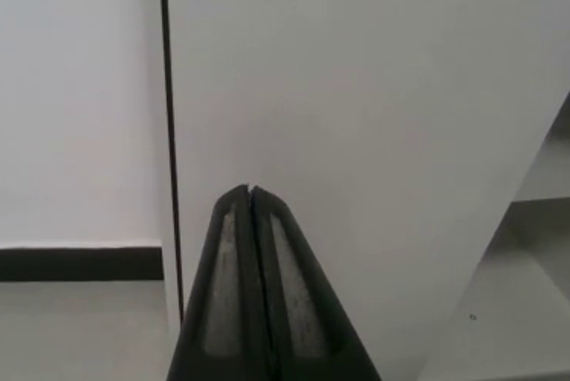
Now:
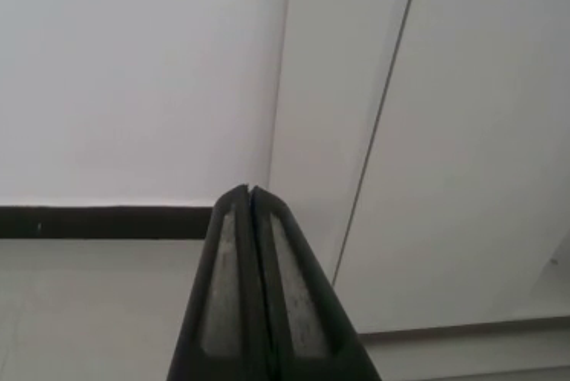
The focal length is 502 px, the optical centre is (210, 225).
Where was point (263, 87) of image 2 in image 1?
[143, 122]
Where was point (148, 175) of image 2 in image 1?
[35, 216]
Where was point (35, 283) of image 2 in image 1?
out of view
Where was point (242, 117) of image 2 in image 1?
[126, 154]
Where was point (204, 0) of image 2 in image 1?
[57, 31]
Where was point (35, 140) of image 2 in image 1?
out of view
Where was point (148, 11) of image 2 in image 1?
out of view
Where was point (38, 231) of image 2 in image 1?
out of view
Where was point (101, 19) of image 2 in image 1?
out of view
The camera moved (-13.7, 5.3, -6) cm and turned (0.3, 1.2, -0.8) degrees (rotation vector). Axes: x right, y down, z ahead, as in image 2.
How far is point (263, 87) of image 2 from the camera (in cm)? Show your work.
Same point in image 1: (143, 122)
Lens distortion: small
Corrected for the turn = (143, 122) rotated by (-0.3, -1.2, 0.8) degrees = (134, 123)
Disparity in x = 134 - 263 = -129 px
Pixels from centre = 134 - 210 = -76 px
Depth = (focal length * move right - pixels from centre * move ahead) / disparity = (502 * (-13.7) - (-76) * (-6)) / (-129) = (-6877.4 - 456) / (-129) = -7333.4 / (-129) = 56.8 cm
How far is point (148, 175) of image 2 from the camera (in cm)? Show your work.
Same point in image 1: (35, 216)
Lens distortion: small
Corrected for the turn = (35, 216) rotated by (-0.3, -1.2, 0.8) degrees = (23, 216)
Disparity in x = 23 - 148 = -125 px
Pixels from centre = 23 - 210 = -187 px
Depth = (focal length * move right - pixels from centre * move ahead) / disparity = (502 * (-13.7) - (-187) * (-6)) / (-125) = (-6877.4 - 1122) / (-125) = -7999.4 / (-125) = 64.0 cm
